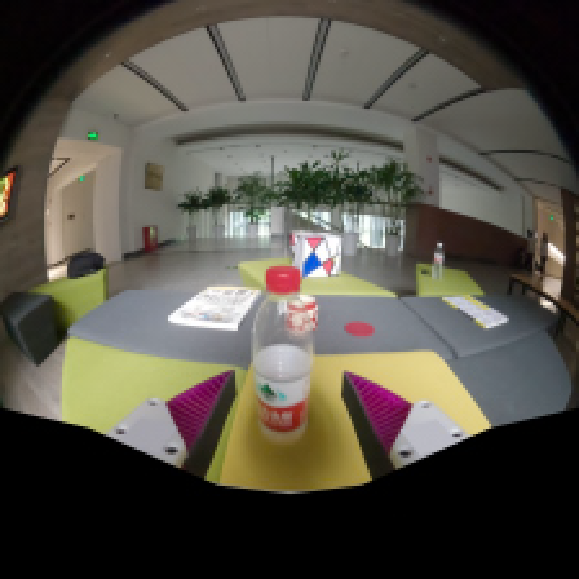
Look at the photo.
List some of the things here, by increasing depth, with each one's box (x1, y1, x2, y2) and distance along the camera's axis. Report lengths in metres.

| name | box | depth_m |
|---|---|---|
| plastic bottle with red cap | [253, 266, 313, 442] | 0.198 |
| red and white can | [287, 295, 318, 333] | 0.207 |
| red round coaster | [344, 321, 375, 336] | 0.643 |
| yellow and white booklet | [168, 287, 261, 331] | 0.743 |
| colorful geometric box | [290, 230, 341, 279] | 1.106 |
| green potted plant | [277, 160, 328, 222] | 3.579 |
| green potted plant | [372, 160, 424, 256] | 3.580 |
| green potted plant | [341, 168, 372, 256] | 3.668 |
| red fire extinguisher box | [142, 225, 158, 251] | 4.394 |
| green potted plant | [204, 186, 233, 238] | 5.747 |
| green potted plant | [178, 189, 209, 246] | 5.772 |
| green potted plant | [235, 171, 271, 238] | 5.793 |

